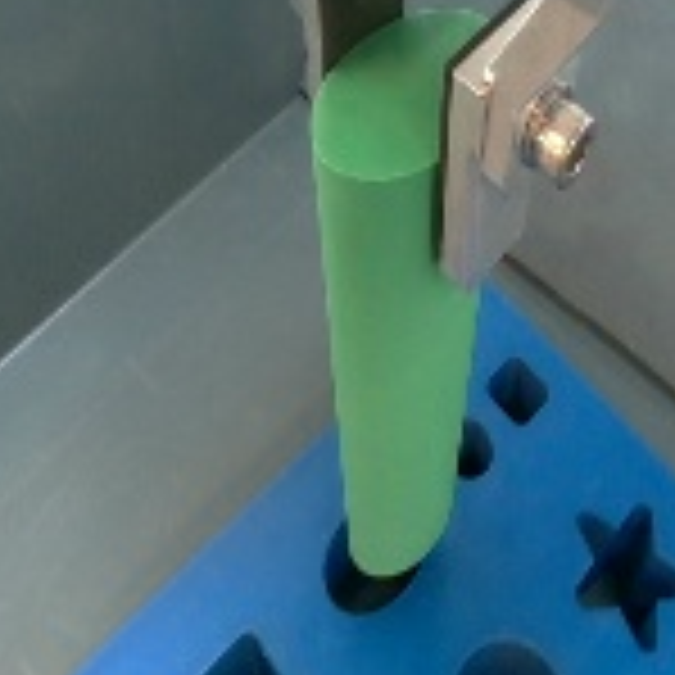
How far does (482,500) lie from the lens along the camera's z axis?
0.28 meters

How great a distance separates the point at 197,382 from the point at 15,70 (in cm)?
14.1

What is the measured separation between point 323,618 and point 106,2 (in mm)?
254

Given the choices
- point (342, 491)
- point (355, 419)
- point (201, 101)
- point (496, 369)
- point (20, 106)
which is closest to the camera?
point (355, 419)

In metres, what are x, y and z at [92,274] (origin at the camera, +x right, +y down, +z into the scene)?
(-0.135, -0.027, 0.401)

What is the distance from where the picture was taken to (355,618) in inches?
10.25

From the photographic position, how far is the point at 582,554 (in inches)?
10.61

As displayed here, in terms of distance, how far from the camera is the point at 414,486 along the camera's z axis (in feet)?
0.66

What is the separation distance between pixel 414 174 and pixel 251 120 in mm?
344

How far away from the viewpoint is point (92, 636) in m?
0.31

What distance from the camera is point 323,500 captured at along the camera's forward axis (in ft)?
0.93

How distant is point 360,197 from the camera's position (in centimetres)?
12.7

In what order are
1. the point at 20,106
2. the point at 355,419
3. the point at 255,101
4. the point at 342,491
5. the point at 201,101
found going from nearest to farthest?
the point at 355,419 → the point at 342,491 → the point at 20,106 → the point at 201,101 → the point at 255,101

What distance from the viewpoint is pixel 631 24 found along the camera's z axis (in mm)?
357

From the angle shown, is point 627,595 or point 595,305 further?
point 595,305

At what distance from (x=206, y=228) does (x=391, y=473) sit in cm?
25.3

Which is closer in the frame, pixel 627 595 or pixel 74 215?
pixel 627 595

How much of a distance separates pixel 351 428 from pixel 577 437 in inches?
5.67

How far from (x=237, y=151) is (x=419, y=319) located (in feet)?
1.04

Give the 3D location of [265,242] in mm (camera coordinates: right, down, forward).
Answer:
(-41, -41, 413)

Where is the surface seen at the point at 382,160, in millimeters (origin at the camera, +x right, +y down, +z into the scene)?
(8, -24, 125)

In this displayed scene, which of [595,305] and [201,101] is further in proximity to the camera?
[201,101]

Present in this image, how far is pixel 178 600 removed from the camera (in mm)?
264
